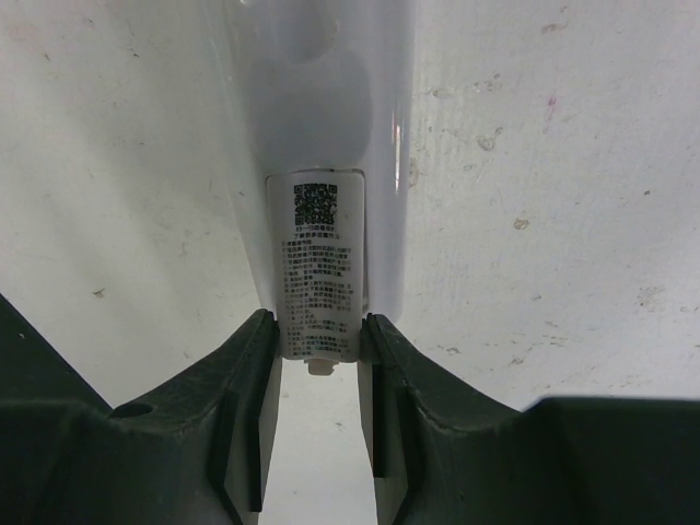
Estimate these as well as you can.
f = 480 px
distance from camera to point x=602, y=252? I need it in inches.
6.8 inches from the camera.
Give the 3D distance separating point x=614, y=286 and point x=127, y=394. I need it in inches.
About 9.0 inches, straight-line.
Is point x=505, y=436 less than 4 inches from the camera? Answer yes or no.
Yes.
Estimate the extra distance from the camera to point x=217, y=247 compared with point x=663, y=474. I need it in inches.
5.2 inches.
